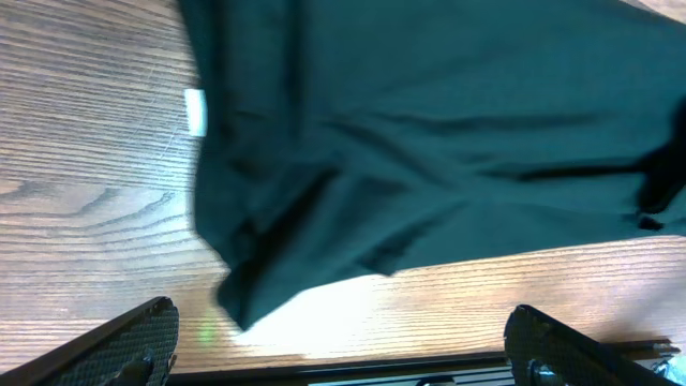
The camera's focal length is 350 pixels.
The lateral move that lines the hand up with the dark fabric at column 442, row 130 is 6 cm to the right.
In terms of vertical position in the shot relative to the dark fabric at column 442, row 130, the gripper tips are further down.
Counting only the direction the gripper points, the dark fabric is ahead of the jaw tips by 14 cm.
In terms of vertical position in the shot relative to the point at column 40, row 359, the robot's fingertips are further up.
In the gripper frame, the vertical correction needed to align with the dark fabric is 1 cm up.
